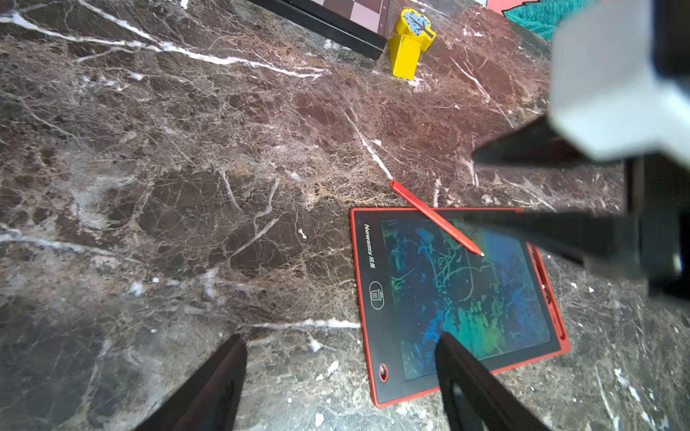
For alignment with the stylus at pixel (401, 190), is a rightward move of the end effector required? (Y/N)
Y
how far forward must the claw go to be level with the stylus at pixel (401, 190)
approximately 0.162 m
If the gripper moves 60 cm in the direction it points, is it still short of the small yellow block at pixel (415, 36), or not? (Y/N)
N
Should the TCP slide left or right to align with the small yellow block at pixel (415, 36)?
right
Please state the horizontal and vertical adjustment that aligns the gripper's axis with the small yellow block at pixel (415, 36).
right by 0.089 m, up by 0.129 m
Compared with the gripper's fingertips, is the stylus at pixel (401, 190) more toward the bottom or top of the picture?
top
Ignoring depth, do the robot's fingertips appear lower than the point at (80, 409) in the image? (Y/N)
N
